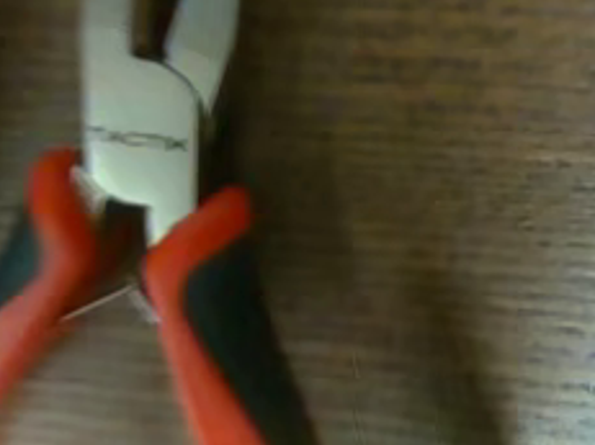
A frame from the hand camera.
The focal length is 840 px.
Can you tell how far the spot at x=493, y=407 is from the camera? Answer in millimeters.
99 millimeters
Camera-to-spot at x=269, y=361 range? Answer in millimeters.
100 millimeters
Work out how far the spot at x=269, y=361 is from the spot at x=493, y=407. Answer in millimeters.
28 millimeters
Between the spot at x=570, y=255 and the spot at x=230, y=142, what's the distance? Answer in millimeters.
41 millimeters
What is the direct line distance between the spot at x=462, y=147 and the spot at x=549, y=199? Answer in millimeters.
11 millimeters
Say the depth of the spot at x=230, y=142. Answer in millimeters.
98 millimeters
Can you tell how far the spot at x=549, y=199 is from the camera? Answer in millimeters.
92 millimeters
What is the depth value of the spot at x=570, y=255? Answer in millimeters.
93 millimeters
